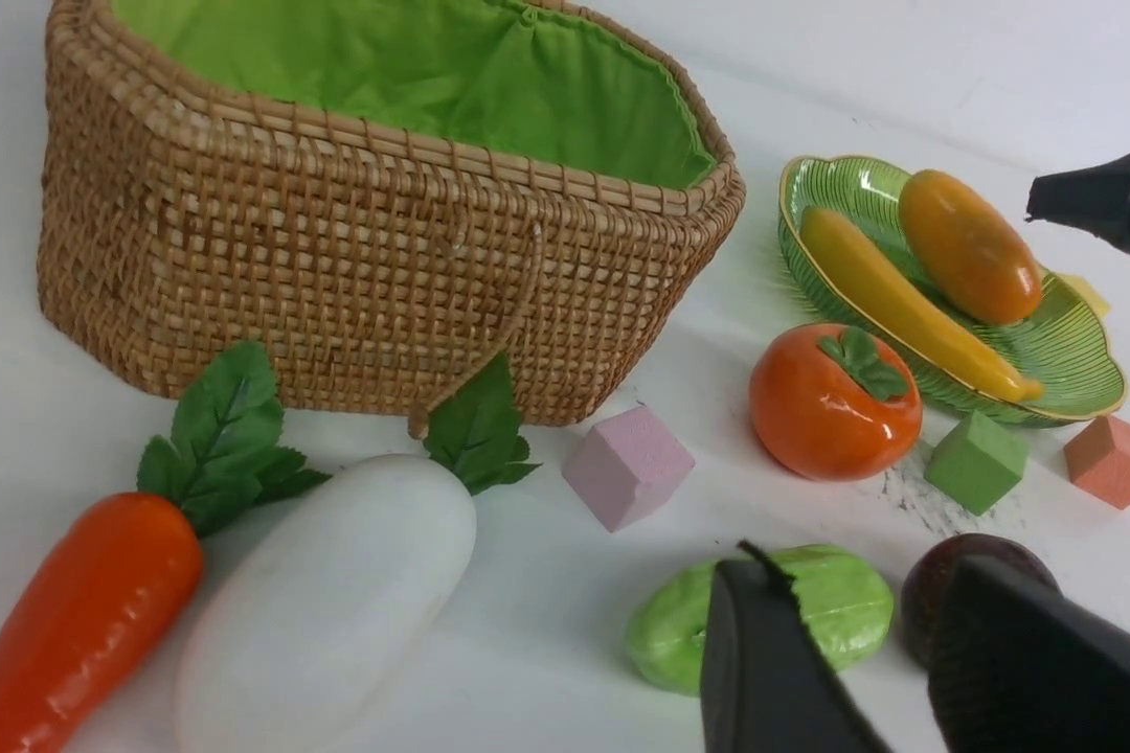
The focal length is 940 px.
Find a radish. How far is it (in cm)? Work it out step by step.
Pixel: (336, 592)
Edge pixels: (248, 555), (390, 674)
Size in the image = √((390 − 248)² + (674 − 555)²) = 185 px
Real size ≈ 5.6 cm
Depth = focal length × real size / size in the image = 940 × 5.6 / 185 = 28.5 cm
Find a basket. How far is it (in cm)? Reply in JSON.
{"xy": [303, 228], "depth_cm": 31.6}
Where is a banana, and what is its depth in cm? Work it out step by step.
Pixel: (866, 278)
Edge pixels: (802, 220), (1015, 402)
Size in the image = √((1015 − 802)² + (402 − 220)²) = 280 px
Real size ≈ 16.1 cm
Depth = focal length × real size / size in the image = 940 × 16.1 / 280 = 54.1 cm
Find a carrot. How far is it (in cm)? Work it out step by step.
Pixel: (108, 592)
Edge pixels: (68, 530), (169, 629)
Size in the image = √((169 − 68)² + (629 − 530)²) = 141 px
Real size ≈ 4.1 cm
Depth = focal length × real size / size in the image = 940 × 4.1 / 141 = 27.3 cm
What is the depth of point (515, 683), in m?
0.33
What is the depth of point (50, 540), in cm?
30.5
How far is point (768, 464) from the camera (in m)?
0.47
